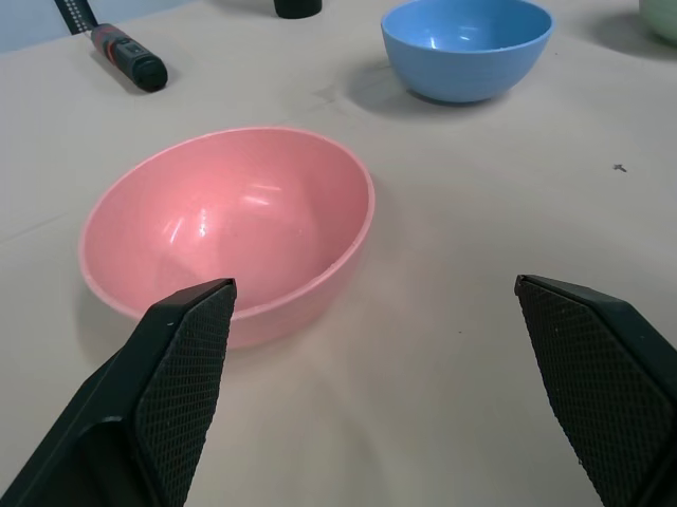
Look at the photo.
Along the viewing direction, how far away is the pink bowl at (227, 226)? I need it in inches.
I'd estimate 10.0 inches.

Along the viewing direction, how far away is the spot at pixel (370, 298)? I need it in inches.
I'd estimate 8.6 inches.

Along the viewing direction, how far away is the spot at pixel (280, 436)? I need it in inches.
I'd estimate 6.8 inches.

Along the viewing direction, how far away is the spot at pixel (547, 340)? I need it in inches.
I'd estimate 3.5 inches.

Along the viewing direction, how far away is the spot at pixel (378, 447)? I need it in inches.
I'd estimate 6.6 inches.

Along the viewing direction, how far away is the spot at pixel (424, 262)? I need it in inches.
I'd estimate 9.1 inches.

